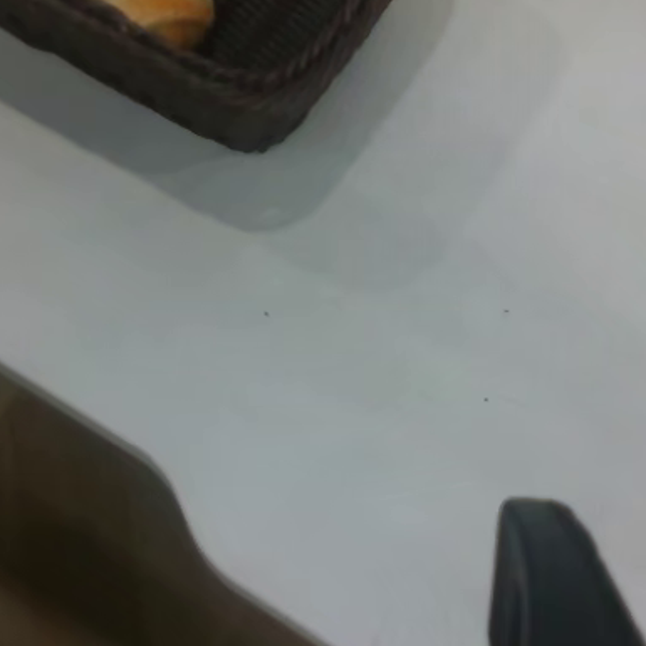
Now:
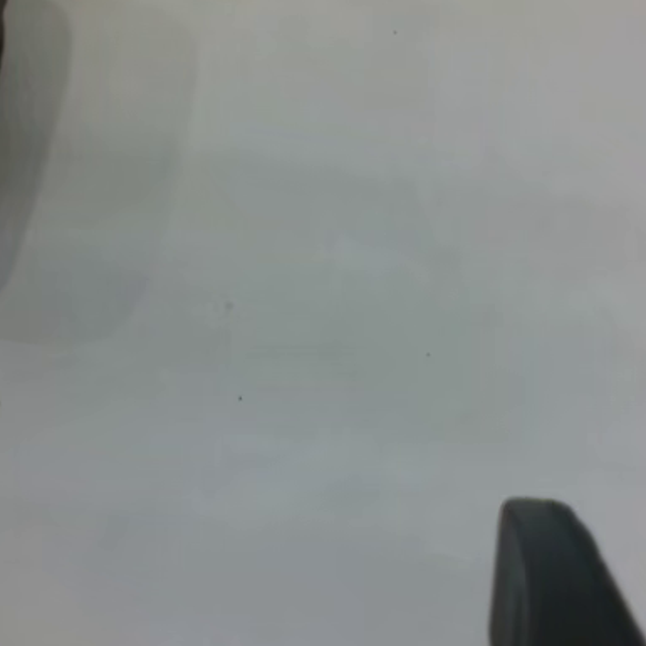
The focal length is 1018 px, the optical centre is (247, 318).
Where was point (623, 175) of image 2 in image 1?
out of view
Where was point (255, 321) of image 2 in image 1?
[531, 335]
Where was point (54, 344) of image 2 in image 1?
[335, 283]
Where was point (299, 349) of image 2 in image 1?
[564, 378]
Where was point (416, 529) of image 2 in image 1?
hidden
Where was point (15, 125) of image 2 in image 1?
[372, 76]
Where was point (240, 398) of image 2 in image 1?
[489, 400]
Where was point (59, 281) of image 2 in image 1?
[360, 229]
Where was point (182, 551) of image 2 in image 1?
[385, 513]
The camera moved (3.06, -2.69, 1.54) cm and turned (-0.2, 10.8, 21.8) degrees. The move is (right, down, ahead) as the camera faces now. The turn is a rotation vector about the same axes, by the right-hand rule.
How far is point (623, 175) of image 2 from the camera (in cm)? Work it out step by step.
In image 1: out of view, so can't triangulate
Depth ≈ 49.8 cm
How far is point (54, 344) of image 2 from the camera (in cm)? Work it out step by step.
In image 1: (335, 283)
Lens distortion: small
With the camera's turn undone = (335, 283) rotated by (0.2, -10.8, -21.8) degrees = (127, 285)
Parallax in x = 127 - 54 = 73 px
Pixels from centre = 127 - 247 = -120 px
Depth = (focal length * move right - pixels from centre * move ahead) / parallax = (1018 * 3.06 - (-120) * 1.54) / 73 = (3115.08 - (-184.8)) / 73 = 3299.88 / 73 = 45.2 cm
